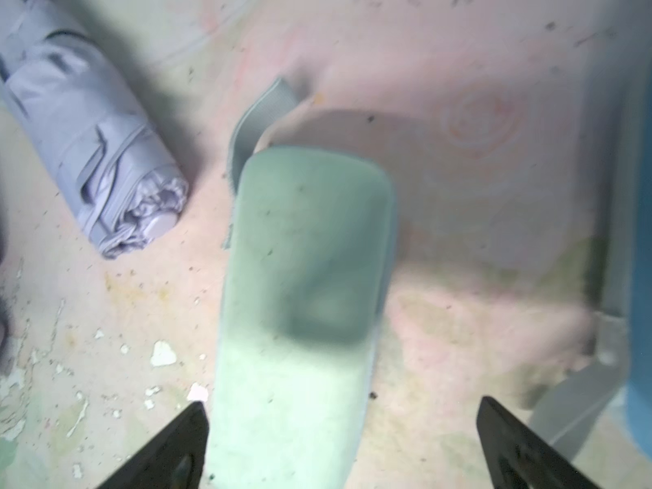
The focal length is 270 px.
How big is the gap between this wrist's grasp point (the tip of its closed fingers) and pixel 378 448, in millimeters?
99

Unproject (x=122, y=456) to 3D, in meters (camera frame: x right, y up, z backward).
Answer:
(-0.155, -0.151, -0.210)

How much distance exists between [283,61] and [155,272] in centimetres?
15.5

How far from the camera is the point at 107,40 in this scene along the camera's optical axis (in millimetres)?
196

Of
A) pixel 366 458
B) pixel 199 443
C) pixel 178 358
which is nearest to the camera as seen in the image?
pixel 199 443

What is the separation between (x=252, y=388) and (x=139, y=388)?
144 mm

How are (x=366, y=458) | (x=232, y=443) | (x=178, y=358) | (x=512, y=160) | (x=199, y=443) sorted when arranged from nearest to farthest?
(x=199, y=443), (x=232, y=443), (x=512, y=160), (x=366, y=458), (x=178, y=358)

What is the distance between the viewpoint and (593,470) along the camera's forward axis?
13.7 centimetres

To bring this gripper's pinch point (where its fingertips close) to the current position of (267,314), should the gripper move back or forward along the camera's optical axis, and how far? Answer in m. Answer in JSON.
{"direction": "forward", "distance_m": 0.018}

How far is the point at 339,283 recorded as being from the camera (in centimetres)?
11.1

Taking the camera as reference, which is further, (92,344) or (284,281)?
(92,344)

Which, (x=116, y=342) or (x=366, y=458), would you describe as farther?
(x=116, y=342)

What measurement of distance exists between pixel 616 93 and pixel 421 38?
9.9 cm

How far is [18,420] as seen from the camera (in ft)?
0.761

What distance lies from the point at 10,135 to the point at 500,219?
1.131ft

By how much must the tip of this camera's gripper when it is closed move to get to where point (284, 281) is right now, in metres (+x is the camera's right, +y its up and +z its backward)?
(-0.021, 0.039, -0.018)

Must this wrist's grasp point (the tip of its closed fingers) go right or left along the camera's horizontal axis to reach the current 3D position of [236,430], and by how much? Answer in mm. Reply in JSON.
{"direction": "left", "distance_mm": 43}

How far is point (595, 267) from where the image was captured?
0.135 metres

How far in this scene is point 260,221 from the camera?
114 mm

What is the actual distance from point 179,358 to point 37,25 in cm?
20.2

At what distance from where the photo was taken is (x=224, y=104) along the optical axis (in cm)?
17.8

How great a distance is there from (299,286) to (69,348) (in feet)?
0.728

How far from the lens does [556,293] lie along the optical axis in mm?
139

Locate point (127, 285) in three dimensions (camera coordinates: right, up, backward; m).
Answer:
(-0.142, -0.028, -0.201)

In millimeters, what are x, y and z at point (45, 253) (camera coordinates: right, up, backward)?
(-213, -7, -217)

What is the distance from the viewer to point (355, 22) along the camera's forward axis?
15.9cm

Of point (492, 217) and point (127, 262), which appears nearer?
point (492, 217)
